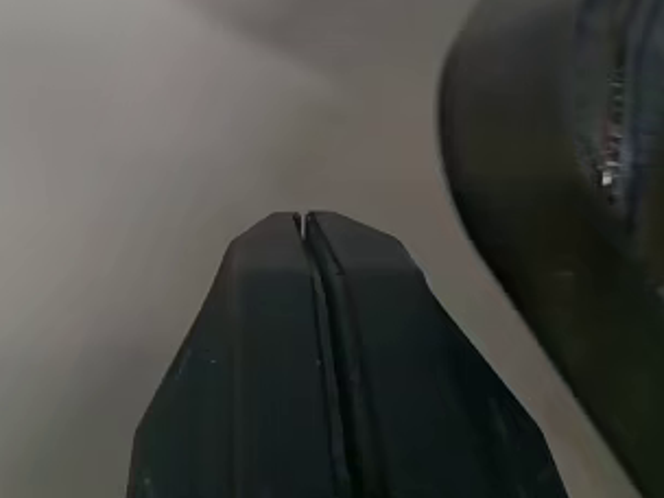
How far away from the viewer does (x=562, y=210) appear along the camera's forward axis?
70mm

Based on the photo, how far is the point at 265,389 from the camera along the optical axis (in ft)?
0.215

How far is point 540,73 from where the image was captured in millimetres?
72

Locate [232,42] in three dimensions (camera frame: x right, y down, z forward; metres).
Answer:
(-0.016, -0.034, 0.139)

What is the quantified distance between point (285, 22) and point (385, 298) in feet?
0.273

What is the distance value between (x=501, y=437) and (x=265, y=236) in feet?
0.099

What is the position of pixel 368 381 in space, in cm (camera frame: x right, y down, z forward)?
(0.3, 1.0, 6.7)

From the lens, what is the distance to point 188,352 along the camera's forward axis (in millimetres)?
73

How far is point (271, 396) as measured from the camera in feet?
0.213

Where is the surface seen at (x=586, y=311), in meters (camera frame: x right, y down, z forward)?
(0.020, 0.005, 0.074)

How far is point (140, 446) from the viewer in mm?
67

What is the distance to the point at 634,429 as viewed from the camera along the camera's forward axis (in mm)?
80

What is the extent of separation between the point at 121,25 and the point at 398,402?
0.093 meters

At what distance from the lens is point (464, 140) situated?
0.073 meters

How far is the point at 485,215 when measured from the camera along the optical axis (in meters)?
0.072
